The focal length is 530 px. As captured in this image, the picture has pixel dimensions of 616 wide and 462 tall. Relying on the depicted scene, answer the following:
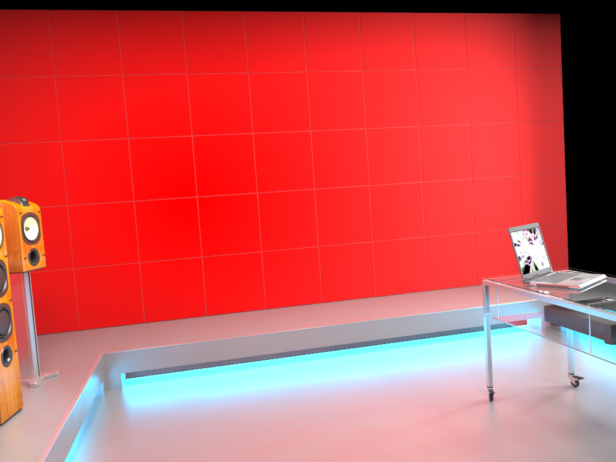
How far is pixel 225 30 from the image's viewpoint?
14.4 feet

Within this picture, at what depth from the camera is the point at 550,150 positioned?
5.10 meters

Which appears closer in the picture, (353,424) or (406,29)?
(353,424)

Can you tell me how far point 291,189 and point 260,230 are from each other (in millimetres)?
434

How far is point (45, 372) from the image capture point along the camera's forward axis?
3.13 m

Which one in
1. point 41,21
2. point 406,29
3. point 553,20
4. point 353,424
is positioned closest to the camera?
point 353,424

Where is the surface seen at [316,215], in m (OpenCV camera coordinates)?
(0.07, -0.13, 4.63)

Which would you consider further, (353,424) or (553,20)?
(553,20)

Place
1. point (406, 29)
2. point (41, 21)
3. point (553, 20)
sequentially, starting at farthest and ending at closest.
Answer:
point (553, 20) → point (406, 29) → point (41, 21)

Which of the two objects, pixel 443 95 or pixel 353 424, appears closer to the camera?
pixel 353 424

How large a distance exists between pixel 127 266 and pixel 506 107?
367 centimetres

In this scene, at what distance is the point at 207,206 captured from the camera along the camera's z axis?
4421 mm

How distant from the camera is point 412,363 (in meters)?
3.68

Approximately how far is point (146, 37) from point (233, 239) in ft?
5.76

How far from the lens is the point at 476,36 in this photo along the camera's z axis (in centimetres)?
487

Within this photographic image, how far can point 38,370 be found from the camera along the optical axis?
3.05 m

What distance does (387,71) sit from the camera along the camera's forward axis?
4.70 m

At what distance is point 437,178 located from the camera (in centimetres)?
486

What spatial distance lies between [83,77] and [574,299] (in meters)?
3.76

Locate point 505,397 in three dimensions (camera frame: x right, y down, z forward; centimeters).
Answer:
(111, 94, 299)

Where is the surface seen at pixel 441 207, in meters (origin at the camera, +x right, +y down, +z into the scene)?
(1.23, -0.21, 4.89)

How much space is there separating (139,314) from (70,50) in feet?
7.04

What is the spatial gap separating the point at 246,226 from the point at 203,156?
678 mm
